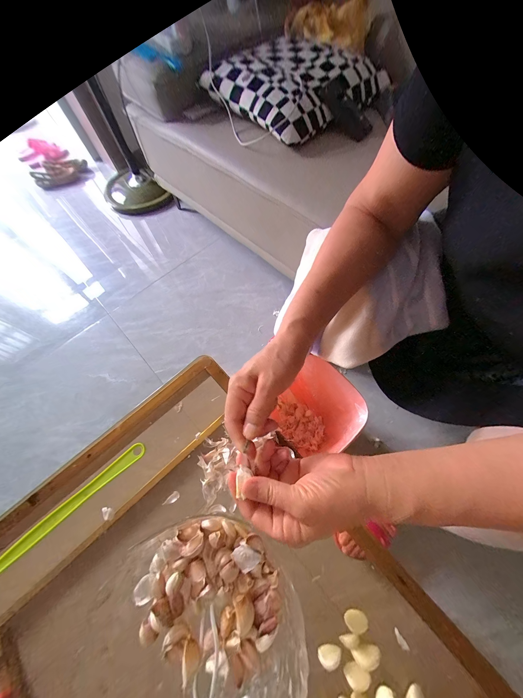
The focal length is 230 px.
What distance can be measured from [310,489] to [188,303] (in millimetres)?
896

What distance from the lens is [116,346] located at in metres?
0.872

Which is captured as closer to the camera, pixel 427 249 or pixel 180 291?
pixel 427 249

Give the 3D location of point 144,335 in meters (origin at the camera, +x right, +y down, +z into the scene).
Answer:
(-0.455, -0.051, 0.894)

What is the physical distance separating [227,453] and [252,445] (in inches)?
4.19

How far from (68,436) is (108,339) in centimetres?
35.5

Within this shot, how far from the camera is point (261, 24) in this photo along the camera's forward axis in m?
0.717

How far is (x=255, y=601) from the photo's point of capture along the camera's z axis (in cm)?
25.1

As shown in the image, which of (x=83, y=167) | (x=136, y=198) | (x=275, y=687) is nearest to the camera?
(x=275, y=687)

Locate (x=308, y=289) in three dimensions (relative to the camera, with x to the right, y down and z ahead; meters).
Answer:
(0.058, -0.073, 0.281)

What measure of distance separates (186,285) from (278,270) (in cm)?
40.8

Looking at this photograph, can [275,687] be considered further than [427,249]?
No

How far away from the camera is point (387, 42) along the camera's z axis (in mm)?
709

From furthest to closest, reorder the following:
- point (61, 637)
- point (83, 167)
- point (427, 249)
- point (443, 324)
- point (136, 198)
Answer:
point (83, 167) → point (136, 198) → point (61, 637) → point (443, 324) → point (427, 249)

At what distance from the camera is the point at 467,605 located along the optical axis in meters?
0.548

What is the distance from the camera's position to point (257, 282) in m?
0.974

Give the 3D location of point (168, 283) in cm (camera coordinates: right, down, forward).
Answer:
(-40.7, -28.6, 100.5)

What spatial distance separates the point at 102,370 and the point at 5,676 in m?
0.721

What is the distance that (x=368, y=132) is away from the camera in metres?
0.647

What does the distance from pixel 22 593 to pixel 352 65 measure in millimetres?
1629

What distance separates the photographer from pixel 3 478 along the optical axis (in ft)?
2.293

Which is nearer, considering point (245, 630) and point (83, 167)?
point (245, 630)

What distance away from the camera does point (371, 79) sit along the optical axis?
0.654 metres
